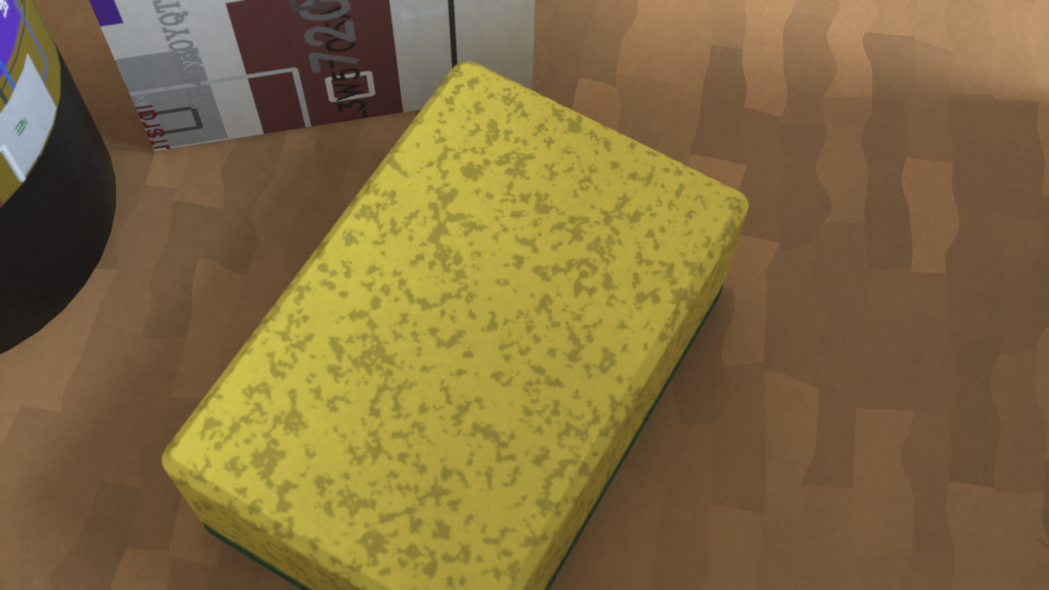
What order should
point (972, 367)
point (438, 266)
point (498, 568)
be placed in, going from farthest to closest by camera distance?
point (972, 367) → point (438, 266) → point (498, 568)

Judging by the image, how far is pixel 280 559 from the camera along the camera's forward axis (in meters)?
0.229

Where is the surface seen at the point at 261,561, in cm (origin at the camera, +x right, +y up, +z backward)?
(-4.8, -4.9, -24.3)

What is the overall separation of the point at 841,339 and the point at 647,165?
0.060 meters

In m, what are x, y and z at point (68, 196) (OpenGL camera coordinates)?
(-0.088, 0.019, -0.256)

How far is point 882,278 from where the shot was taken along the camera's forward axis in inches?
10.90

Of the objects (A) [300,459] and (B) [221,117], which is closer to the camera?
(A) [300,459]

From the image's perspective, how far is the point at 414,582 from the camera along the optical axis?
0.208 metres

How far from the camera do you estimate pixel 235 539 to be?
238 millimetres

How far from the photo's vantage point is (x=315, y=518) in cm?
21.3

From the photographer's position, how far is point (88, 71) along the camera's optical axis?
298 mm

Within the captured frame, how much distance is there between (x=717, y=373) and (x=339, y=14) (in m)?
0.104

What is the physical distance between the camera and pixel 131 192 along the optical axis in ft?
0.932

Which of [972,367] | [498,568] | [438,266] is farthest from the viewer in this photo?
[972,367]

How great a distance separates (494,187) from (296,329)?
0.146 feet

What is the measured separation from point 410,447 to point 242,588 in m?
0.052

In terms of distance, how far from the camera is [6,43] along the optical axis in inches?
8.71

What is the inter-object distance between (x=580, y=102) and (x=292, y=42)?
0.220 feet

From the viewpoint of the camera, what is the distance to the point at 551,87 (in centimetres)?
29.8

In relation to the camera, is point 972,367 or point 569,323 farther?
point 972,367

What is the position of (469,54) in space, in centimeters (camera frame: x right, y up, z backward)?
(-1.2, 5.1, -27.9)

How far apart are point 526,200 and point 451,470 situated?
5.3 cm

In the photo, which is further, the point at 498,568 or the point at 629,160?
the point at 629,160
